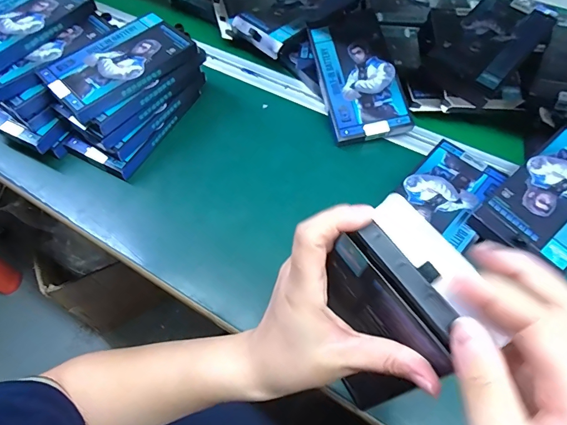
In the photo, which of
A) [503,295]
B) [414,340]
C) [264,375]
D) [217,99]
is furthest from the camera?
[217,99]

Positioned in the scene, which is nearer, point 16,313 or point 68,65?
point 68,65

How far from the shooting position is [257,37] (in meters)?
0.51

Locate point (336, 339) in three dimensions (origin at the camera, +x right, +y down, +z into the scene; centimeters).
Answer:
(3.1, 7.7, 23.6)

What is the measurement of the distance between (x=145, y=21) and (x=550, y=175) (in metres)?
0.49

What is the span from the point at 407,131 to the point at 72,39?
1.389ft

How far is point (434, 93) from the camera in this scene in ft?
1.61

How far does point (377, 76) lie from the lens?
478mm

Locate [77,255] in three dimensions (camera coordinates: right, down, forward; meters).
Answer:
(-0.465, 0.097, 0.816)

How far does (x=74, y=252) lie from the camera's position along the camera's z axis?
0.82 m

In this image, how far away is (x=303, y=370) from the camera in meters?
0.24

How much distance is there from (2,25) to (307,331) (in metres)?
0.49

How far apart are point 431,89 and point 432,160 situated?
0.11 m

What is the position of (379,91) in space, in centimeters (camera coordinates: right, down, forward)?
(11.7, -15.0, 47.4)

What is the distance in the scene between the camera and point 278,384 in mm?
255

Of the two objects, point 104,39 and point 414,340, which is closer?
point 414,340

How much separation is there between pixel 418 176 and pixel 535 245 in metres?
0.12

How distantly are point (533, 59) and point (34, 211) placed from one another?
3.035 ft

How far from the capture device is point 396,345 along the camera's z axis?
0.736ft

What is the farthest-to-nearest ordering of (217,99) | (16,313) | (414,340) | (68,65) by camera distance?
(16,313) → (217,99) → (68,65) → (414,340)

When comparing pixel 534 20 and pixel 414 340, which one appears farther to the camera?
pixel 534 20

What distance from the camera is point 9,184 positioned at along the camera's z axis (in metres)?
0.43

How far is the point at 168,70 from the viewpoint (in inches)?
16.82
